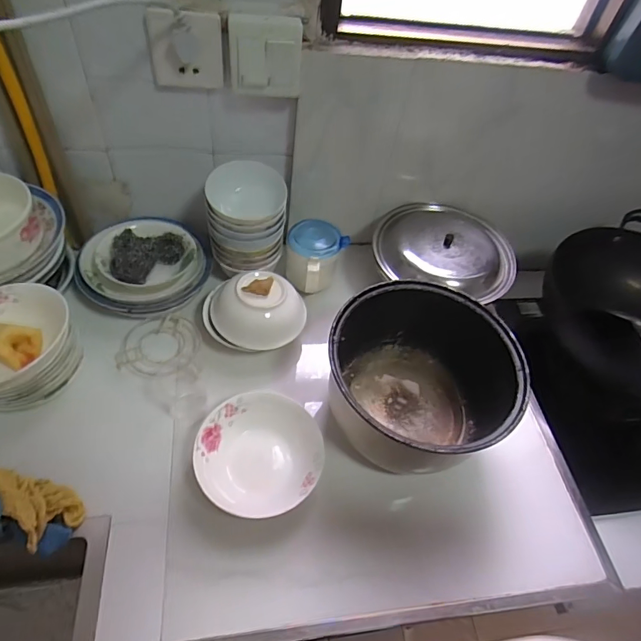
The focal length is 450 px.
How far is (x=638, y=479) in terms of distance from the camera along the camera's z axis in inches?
26.88

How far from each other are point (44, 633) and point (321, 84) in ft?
2.70

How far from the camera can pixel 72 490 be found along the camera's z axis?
0.52m

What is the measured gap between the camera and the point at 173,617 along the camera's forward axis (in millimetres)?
472

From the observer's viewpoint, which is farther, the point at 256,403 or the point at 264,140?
the point at 264,140

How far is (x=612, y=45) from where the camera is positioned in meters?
0.62

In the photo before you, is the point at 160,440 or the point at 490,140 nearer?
the point at 160,440

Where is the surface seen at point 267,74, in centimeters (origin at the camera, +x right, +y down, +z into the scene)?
(-6.8, -31.2, 56.9)

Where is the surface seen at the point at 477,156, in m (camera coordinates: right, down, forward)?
(0.261, -0.272, 0.746)

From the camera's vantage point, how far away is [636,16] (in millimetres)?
580

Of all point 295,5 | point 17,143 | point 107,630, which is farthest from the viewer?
point 17,143

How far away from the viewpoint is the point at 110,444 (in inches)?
22.69

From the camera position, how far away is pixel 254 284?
619 mm

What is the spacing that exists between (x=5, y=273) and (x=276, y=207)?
366 millimetres

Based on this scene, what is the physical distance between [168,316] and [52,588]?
1.355 ft

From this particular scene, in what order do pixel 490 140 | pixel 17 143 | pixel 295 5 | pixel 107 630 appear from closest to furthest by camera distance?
pixel 107 630, pixel 295 5, pixel 17 143, pixel 490 140

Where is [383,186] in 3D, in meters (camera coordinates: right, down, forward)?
(0.106, -0.227, 0.760)

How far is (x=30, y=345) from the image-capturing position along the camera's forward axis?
1.701 feet

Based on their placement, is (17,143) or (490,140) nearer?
(17,143)

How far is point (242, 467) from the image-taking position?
0.55m

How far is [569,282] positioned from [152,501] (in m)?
0.79

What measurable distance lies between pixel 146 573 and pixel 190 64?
0.61m

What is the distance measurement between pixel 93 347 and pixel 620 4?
0.86 m
